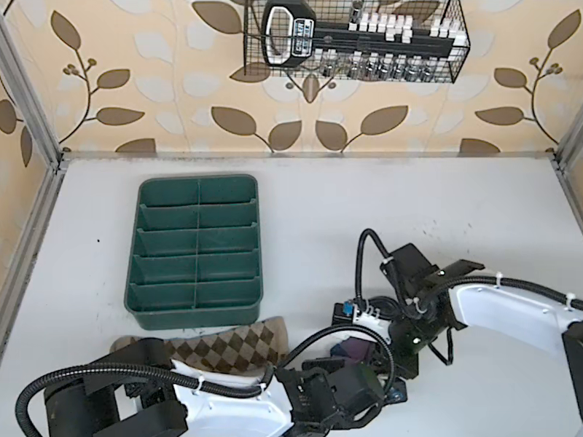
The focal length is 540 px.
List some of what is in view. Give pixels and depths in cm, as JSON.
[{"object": "green plastic divided tray", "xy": [194, 260], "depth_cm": 97.2}, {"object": "black white tool in basket", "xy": [387, 46], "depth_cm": 84.2}]
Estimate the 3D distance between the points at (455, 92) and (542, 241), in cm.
35.2
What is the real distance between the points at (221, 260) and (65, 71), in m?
0.510
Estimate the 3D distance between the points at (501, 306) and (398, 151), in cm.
70.1
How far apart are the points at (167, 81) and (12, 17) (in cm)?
30.5
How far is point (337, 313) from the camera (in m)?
0.802
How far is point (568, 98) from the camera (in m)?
1.138
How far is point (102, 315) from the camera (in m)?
0.975
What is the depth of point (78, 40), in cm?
103.9
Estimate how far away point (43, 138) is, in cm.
119.6
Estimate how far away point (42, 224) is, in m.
1.133
